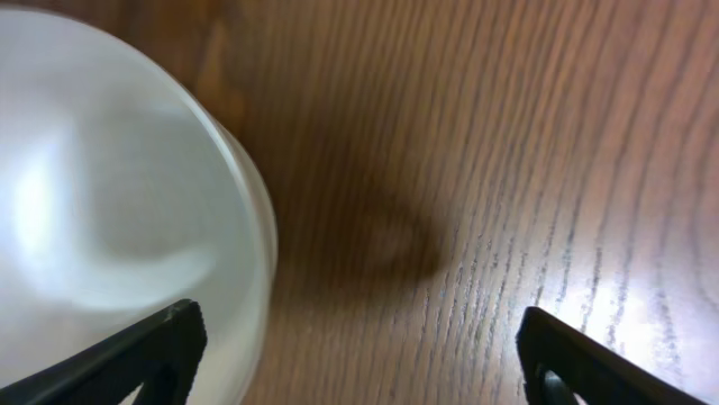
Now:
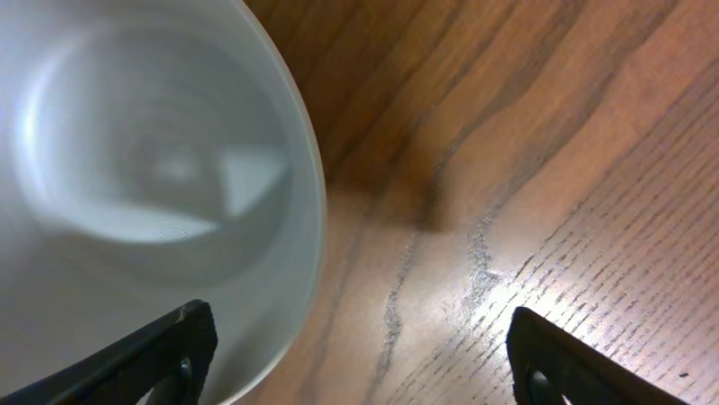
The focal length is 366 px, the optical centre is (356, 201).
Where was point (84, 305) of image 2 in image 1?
out of view
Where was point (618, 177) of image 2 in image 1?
[229, 244]
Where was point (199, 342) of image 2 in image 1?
on the gripper
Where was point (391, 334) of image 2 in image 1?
out of view
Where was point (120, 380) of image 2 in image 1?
on the gripper
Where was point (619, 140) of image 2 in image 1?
[212, 216]
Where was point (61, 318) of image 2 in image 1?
out of view
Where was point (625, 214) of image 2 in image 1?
[253, 272]
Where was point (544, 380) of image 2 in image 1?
on the gripper
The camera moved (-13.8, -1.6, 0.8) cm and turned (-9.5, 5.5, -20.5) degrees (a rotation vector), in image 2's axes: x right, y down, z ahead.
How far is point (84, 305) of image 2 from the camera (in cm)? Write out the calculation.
Match in image 1: out of view, so can't triangulate
Depth by eye ≈ 13.2 cm
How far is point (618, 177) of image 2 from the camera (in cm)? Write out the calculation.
Match in image 1: (229, 244)
Lens distortion: small
Corrected for the turn = (229, 244) rotated by (9.5, -5.5, 20.5) degrees = (192, 129)
Parallax in x = 192 − 618 = -426 px
Pixels from centre = 192 − 356 = -164 px
Depth = (focal length × move right − pixels from centre × move ahead) ÷ parallax = (366 × (-13.8) − (-164) × 0.8) ÷ (-426) = (-5050.8 − (-131.2)) ÷ (-426) = -4919.6 ÷ (-426) = 11.5 cm
